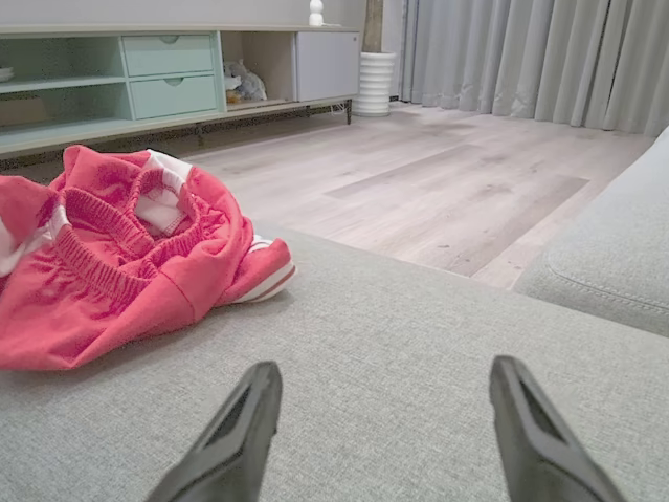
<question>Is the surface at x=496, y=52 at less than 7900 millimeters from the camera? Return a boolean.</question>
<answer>True</answer>
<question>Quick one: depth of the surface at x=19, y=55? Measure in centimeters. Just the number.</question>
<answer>209.8</answer>
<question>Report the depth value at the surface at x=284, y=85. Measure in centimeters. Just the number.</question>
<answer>285.1</answer>
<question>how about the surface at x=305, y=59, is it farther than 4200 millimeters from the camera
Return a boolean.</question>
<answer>False</answer>
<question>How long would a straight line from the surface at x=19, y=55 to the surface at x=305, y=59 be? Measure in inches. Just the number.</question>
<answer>49.6</answer>
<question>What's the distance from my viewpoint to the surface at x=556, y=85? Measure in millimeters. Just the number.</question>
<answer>3487</answer>
